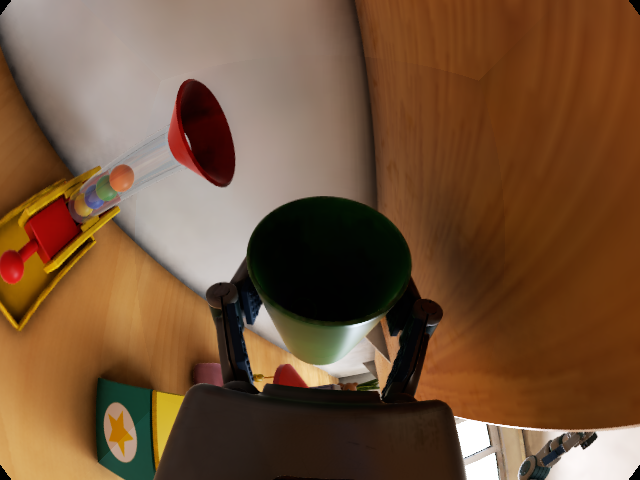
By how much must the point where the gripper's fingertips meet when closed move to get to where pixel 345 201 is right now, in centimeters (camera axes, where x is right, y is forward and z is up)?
(1.0, -0.8, 4.1)

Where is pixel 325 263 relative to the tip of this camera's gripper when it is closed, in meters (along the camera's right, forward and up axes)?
(0.000, 0.027, 0.004)

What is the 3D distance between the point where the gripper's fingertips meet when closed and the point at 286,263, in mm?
28

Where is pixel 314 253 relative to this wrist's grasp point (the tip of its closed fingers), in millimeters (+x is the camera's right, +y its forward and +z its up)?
(-7, 19, 11)

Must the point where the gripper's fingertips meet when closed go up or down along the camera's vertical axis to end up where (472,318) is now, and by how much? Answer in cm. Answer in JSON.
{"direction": "down", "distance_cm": 2.1}

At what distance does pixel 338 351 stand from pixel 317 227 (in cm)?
7.2

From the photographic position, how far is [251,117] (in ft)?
0.630

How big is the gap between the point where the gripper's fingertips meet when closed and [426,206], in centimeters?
7.8

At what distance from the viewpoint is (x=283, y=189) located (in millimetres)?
265

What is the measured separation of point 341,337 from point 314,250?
7.1 centimetres

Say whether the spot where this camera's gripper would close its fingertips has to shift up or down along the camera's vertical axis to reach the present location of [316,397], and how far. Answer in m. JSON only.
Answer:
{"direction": "down", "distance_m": 0.021}

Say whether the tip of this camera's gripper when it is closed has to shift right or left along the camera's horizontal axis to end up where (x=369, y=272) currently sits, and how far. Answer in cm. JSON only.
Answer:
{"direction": "right", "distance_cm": 2.7}

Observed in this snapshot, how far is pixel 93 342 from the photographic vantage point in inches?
6.49

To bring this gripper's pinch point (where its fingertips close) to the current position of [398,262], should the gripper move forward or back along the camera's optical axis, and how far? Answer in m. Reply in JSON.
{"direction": "back", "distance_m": 0.024}

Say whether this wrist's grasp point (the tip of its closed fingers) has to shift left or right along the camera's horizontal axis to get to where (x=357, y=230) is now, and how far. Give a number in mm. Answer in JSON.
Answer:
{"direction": "right", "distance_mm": 18}

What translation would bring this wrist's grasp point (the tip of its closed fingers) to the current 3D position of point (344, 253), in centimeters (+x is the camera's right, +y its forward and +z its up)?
(1.2, 1.6, 1.2)

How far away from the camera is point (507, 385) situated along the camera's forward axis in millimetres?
66

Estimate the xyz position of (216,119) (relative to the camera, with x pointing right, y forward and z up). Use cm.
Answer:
(-6.9, 13.2, 8.0)

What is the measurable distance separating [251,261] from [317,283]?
0.289 feet

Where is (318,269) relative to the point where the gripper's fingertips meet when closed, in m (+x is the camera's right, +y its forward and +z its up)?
(-0.005, 0.031, -0.001)
